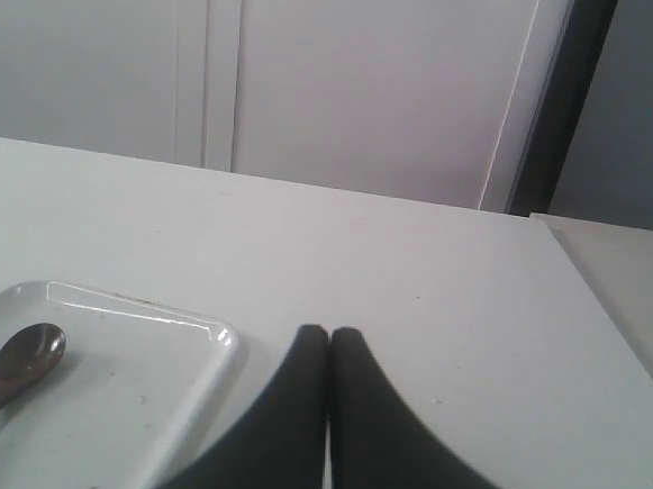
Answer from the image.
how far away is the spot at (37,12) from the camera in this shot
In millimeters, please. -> Roughly 927 millimeters.
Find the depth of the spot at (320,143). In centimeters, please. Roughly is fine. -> About 95 centimeters from the camera.
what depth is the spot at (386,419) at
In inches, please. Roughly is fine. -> Depth: 3 inches.
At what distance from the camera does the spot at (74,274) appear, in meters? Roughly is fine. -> Its depth is about 0.53 meters.
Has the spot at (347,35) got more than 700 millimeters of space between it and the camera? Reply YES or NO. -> YES
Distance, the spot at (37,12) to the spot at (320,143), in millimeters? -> About 523 millimeters.
